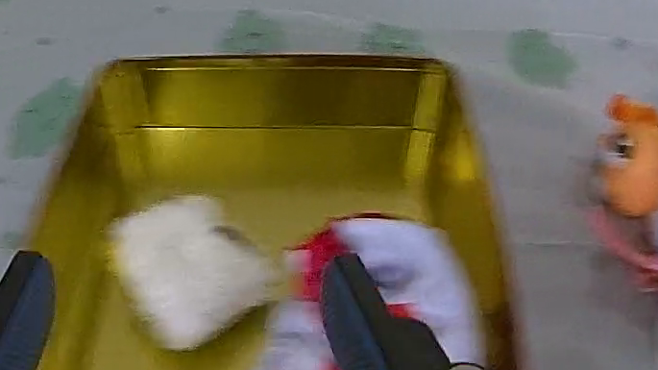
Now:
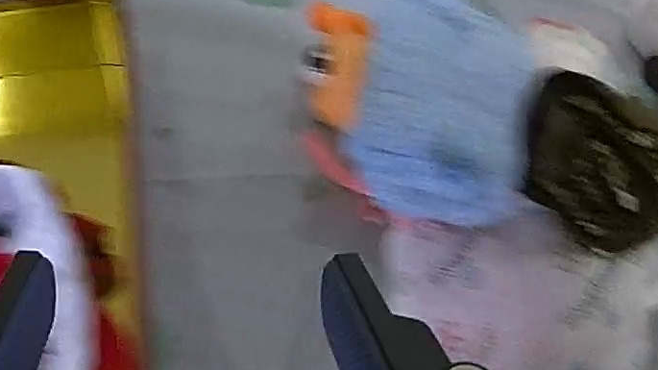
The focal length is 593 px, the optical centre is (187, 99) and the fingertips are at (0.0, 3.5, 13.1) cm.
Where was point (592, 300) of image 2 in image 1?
out of view
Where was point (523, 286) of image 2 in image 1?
out of view
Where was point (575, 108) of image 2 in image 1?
out of view
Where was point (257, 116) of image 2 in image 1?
[546, 189]
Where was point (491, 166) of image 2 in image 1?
out of view
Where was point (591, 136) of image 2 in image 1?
out of view
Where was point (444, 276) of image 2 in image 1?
out of view
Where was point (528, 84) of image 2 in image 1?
out of view
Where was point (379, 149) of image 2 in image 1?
out of view
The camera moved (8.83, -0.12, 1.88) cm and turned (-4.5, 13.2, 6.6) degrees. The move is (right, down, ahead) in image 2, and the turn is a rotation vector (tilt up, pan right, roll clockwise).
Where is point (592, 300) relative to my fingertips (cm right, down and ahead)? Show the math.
Same point in image 1: out of view, so can't triangulate
Depth ≈ 15.6 cm
Right of the camera ≈ 13.6 cm
Down from the camera ≈ 6.7 cm
From the fingertips = (right, down, depth) − fingertips = (13.6, 6.7, 15.6) − (0.0, 3.5, 13.1) = (13.6, 3.2, 2.5) cm
If I closed now, would that point be between the fingertips? no
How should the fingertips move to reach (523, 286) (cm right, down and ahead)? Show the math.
Same point in image 1: out of view, so can't triangulate
Depth ≈ 17.0 cm
Right of the camera ≈ 11.4 cm
Down from the camera ≈ 6.3 cm
From the fingertips = (right, down, depth) − fingertips = (11.4, 6.3, 17.0) − (0.0, 3.5, 13.1) = (11.4, 2.8, 3.9) cm
If I closed now, would that point be between the fingertips? no
